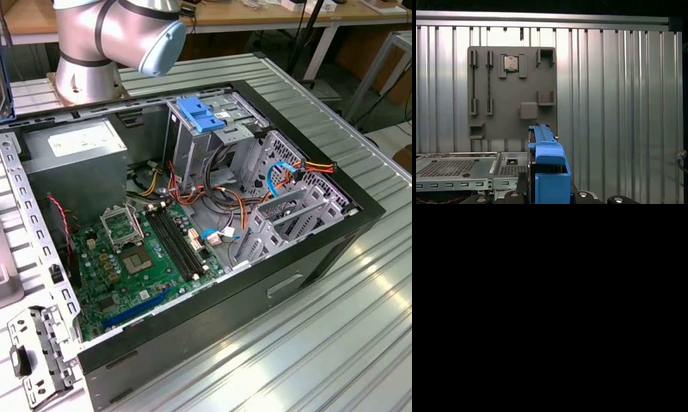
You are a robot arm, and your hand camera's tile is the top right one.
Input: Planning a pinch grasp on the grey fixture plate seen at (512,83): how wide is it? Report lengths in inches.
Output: 8.0 in or so.
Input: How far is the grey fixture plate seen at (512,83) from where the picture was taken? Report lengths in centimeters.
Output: Depth: 45.6 cm.
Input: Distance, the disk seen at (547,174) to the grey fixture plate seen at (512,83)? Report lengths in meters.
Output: Around 0.362 m, point to point.
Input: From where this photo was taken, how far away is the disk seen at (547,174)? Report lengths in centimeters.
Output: It's about 10.9 cm away.
